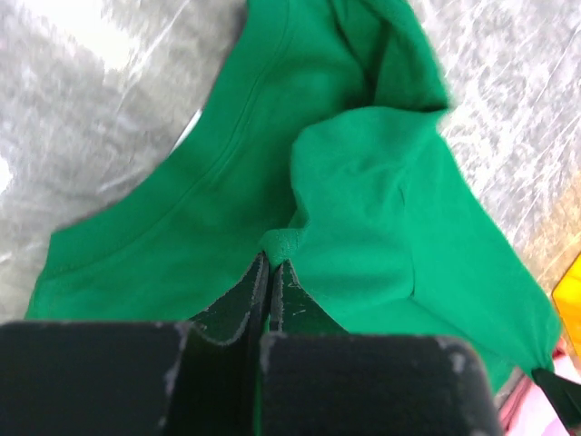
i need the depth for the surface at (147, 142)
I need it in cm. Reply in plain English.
Looks like 17.9 cm.

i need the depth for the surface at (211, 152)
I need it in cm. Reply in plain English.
Looks like 19.2 cm.

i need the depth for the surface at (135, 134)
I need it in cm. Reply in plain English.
Looks like 17.5 cm.

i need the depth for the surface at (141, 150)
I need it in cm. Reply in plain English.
Looks like 17.8 cm.

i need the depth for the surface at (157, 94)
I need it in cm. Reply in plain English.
Looks like 17.4 cm.

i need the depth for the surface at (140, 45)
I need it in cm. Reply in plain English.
Looks like 16.3 cm.

